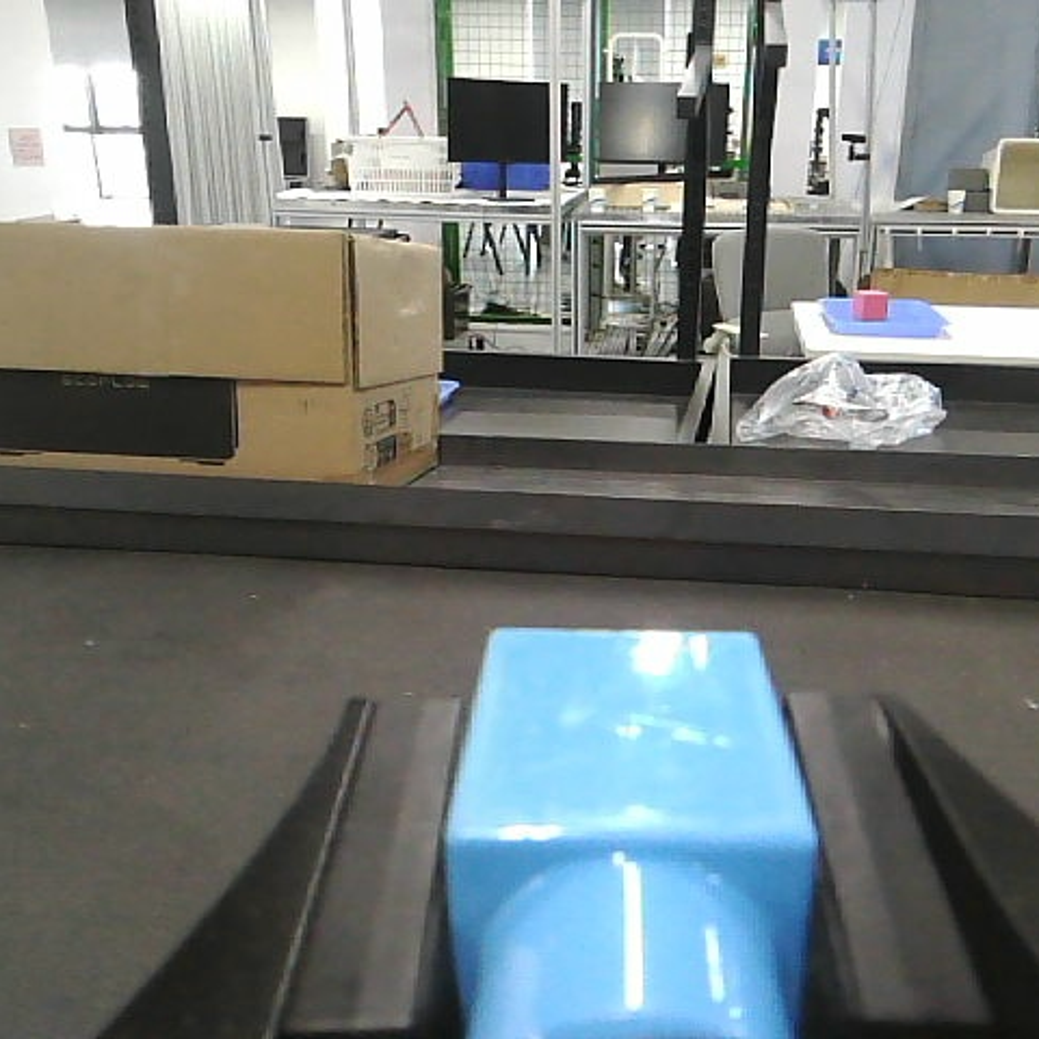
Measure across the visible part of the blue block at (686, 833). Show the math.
Actual span ≈ 2.9 cm
Edge pixels: (446, 833), (817, 833)
Apparent span = 817 − 446 = 371 px
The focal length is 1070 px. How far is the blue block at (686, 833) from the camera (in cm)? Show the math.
Depth = focal length × actual span / apparent span = 1070 × 2.9 / 371 = 8.4 cm
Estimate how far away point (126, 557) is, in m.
0.943
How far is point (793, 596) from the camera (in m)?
0.869
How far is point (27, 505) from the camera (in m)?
0.943
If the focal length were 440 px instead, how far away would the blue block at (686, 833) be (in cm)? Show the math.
Depth = focal length × actual span / apparent span = 440 × 2.9 / 371 = 3.4 cm
